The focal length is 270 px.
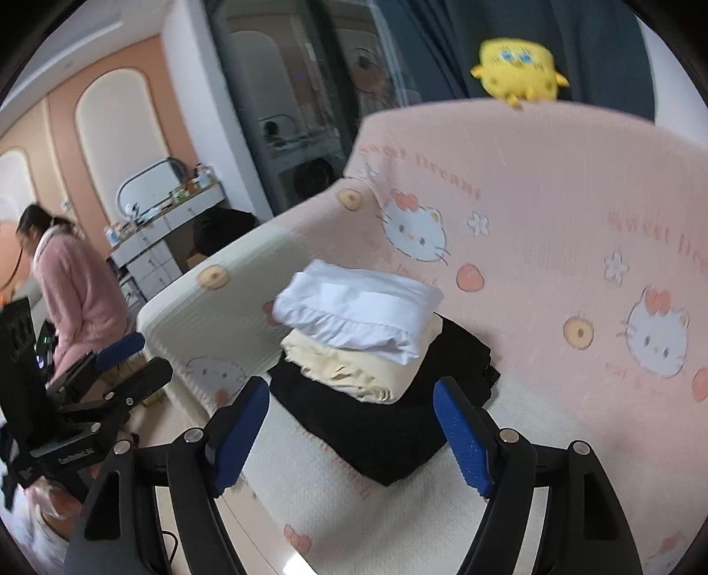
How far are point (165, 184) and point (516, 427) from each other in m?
2.29

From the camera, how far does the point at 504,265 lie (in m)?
0.51

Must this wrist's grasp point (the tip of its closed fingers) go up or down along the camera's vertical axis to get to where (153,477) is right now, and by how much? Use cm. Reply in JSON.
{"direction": "down", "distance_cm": 2.2}

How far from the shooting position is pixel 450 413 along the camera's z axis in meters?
0.10

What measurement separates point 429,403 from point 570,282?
38.0cm

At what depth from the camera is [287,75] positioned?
1.35 meters

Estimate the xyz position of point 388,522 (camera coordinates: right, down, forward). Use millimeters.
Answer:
(44, 269, 247)

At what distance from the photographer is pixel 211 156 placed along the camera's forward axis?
4.809 feet

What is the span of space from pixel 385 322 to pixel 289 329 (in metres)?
0.31

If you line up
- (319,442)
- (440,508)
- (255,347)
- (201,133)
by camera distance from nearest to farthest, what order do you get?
1. (440,508)
2. (319,442)
3. (255,347)
4. (201,133)

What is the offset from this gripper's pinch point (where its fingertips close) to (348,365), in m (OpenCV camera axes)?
(-0.006, 0.038, 0.183)

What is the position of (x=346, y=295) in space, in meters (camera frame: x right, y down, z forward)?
(-0.006, -0.007, 0.300)

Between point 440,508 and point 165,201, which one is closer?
point 440,508

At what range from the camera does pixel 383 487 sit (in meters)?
0.29

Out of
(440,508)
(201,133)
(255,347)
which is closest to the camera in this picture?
(440,508)

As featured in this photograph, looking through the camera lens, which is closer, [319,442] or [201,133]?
[319,442]

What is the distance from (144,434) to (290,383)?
3.836 ft

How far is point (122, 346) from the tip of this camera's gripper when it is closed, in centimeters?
19.2

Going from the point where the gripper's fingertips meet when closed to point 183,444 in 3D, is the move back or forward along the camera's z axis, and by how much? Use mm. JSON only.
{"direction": "back", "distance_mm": 63}

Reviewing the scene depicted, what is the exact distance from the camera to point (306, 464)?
33.9 cm

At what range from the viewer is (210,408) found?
0.46m

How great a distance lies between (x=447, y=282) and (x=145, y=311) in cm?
62.1

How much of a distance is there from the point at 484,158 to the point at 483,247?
19.2cm

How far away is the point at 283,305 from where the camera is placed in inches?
12.91

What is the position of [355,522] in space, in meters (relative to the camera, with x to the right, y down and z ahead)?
(0.004, 0.275, 0.256)

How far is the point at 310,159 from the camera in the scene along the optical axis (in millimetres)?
1688
